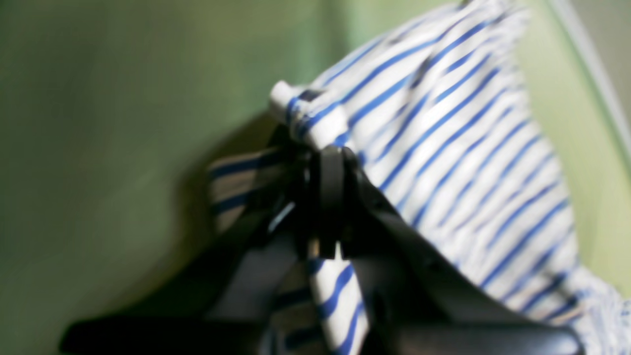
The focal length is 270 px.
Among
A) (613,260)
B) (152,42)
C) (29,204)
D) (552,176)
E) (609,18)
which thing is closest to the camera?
(29,204)

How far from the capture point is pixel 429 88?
0.21 metres

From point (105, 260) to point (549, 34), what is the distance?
1.855 ft

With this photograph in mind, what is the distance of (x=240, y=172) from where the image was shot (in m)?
0.13

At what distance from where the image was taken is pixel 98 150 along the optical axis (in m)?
0.12

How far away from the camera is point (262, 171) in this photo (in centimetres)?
13.1

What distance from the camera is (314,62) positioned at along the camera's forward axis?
18.7 centimetres

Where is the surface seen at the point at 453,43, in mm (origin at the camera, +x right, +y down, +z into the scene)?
(120, -124, 241)

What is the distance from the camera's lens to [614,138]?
0.43m

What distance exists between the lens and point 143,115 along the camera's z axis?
13.4cm

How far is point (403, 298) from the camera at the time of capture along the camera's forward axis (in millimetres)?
64

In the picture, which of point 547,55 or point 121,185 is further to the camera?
point 547,55

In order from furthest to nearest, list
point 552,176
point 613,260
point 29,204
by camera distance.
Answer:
point 613,260, point 552,176, point 29,204

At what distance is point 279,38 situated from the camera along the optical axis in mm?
178

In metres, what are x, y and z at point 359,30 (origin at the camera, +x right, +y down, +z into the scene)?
(0.030, -0.119, 0.212)

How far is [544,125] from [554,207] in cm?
13.6

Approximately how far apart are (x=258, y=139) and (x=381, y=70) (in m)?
0.11

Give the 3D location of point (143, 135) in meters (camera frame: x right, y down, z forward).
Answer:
(-0.088, -0.022, 0.132)

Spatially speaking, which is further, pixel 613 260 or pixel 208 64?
pixel 613 260

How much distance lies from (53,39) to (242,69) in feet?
0.29

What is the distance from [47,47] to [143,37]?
40 millimetres

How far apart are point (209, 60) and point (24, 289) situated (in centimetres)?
13.5

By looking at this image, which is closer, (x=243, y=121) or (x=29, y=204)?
(x=29, y=204)
